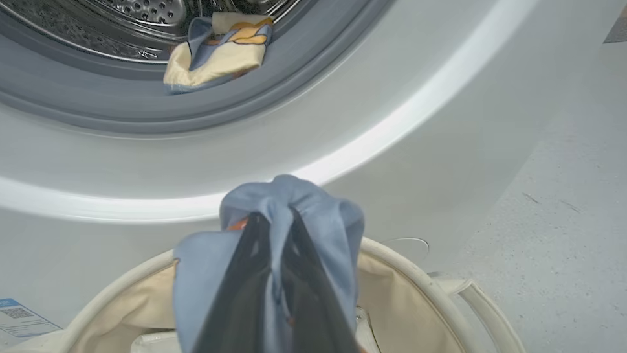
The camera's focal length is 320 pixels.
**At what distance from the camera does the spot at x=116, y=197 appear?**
9.8 inches

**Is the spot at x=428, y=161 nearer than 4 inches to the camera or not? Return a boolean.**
false

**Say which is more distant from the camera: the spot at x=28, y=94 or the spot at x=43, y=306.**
the spot at x=43, y=306

